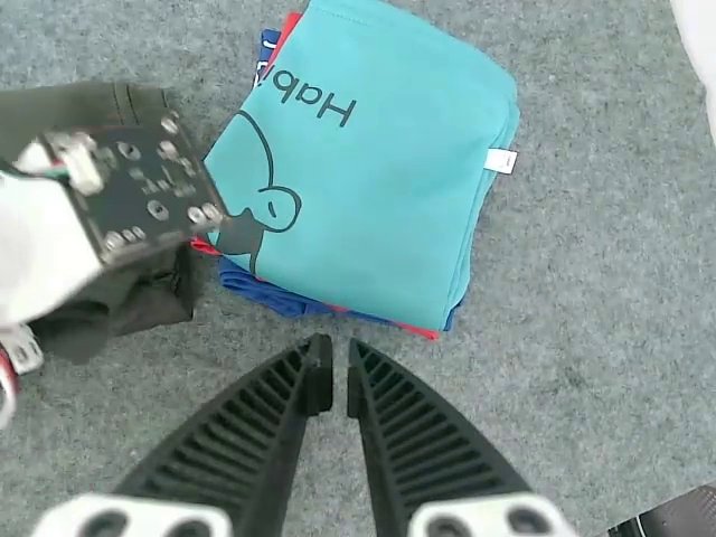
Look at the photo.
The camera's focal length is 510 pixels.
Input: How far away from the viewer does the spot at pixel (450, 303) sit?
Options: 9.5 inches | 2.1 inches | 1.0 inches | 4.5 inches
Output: 9.5 inches
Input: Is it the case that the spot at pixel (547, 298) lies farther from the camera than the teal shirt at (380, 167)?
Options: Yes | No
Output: Yes
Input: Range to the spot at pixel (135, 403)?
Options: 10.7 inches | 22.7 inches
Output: 10.7 inches
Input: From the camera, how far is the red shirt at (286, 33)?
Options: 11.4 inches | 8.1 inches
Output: 11.4 inches
